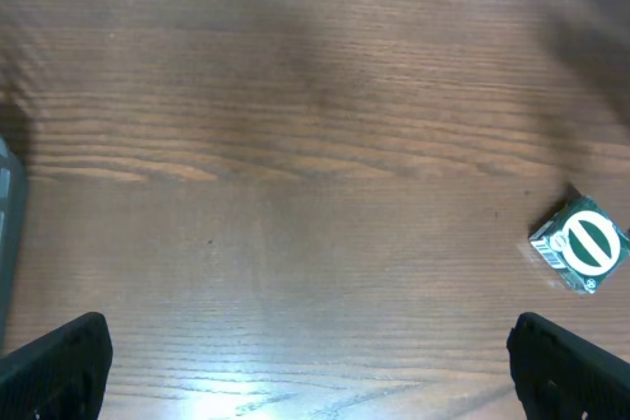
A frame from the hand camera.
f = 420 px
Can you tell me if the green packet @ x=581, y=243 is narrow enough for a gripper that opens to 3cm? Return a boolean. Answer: False
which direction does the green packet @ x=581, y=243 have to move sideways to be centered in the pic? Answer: Left.
